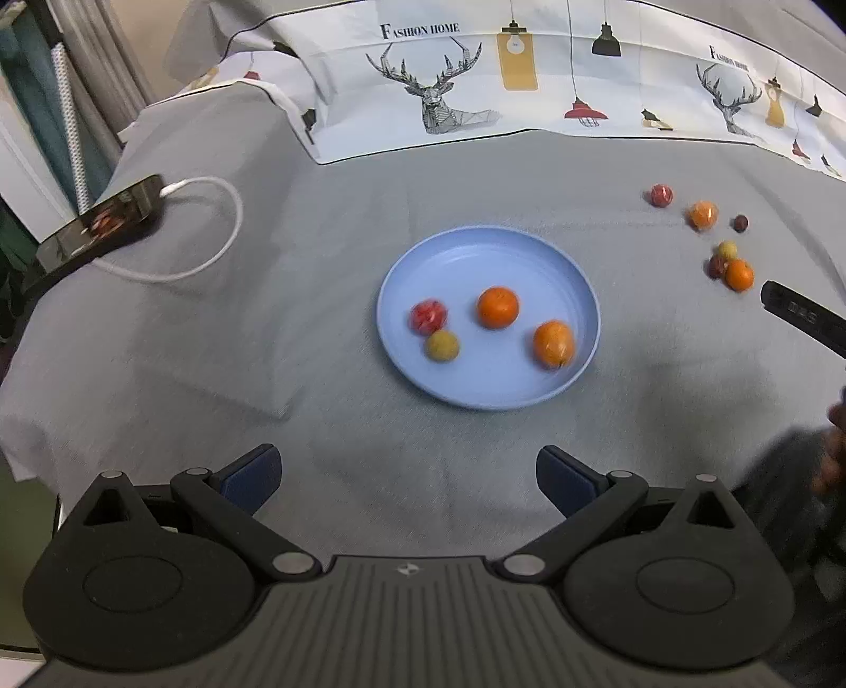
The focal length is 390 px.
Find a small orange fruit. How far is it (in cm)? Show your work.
Pixel: (497, 307)
Edges: (498, 286), (498, 328)
Span in the image = 328 − 286 = 42 px
True span ≈ 3.7 cm
Distance = focal length × true span / span in the image = 390 × 3.7 / 42 = 34.4 cm
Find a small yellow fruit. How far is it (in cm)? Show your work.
Pixel: (442, 347)
Edges: (425, 345), (459, 345)
Span in the image = 459 − 425 = 34 px
True span ≈ 2.9 cm
Distance = focal length × true span / span in the image = 390 × 2.9 / 34 = 33.3 cm
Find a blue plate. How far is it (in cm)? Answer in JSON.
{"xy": [495, 373], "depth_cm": 32.4}
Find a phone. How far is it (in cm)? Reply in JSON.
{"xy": [119, 220], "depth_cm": 23.9}
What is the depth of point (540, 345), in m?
0.312
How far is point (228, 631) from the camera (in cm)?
4.0
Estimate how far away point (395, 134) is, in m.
0.537
